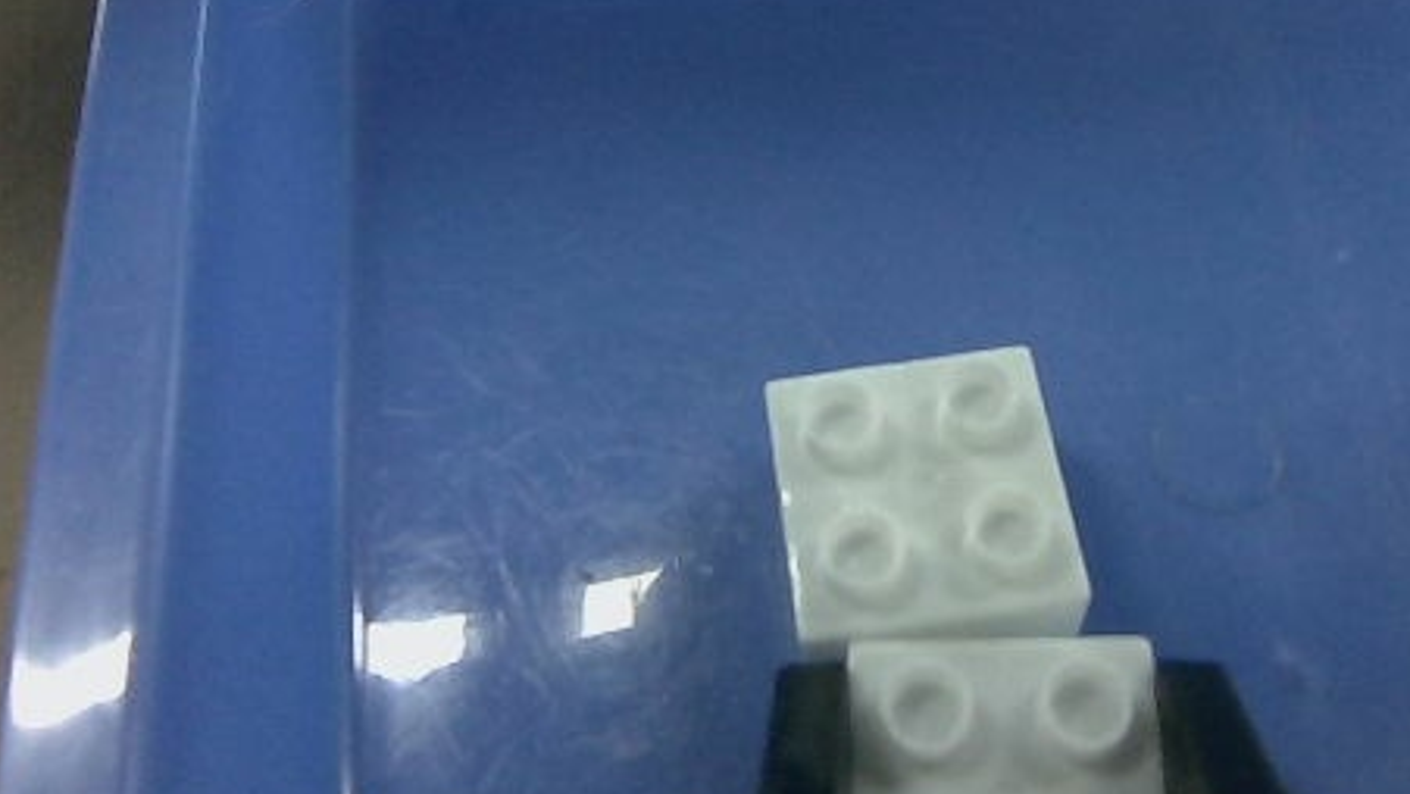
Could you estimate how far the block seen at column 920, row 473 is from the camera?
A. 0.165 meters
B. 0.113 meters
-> A. 0.165 meters
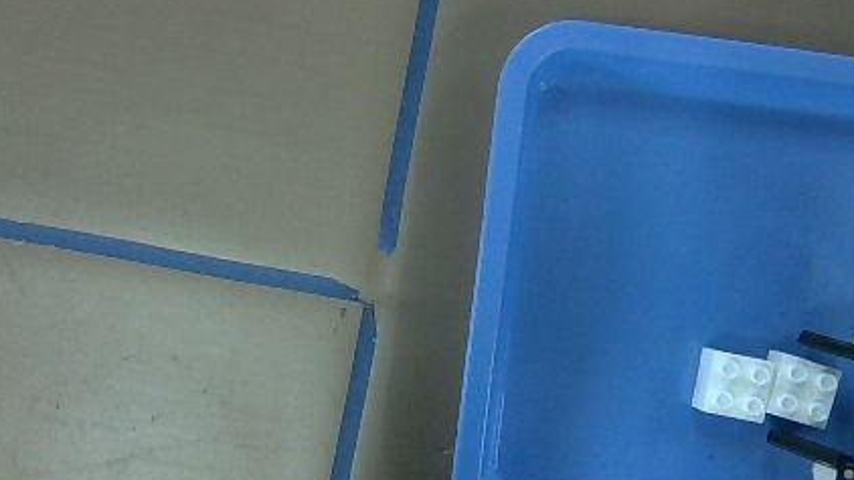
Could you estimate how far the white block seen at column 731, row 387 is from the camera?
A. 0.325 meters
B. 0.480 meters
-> B. 0.480 meters
